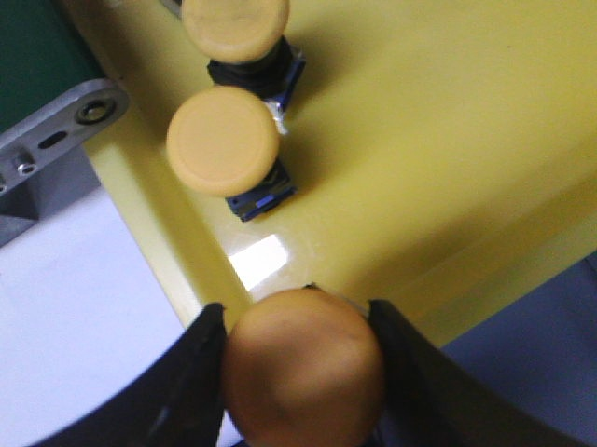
camera-to-yellow tray distance - 22.8 centimetres
the yellow-capped button at (222, 140) width, estimated - 3.8 centimetres
measured depth of the yellow-capped button at (222, 140) - 15.7 centimetres
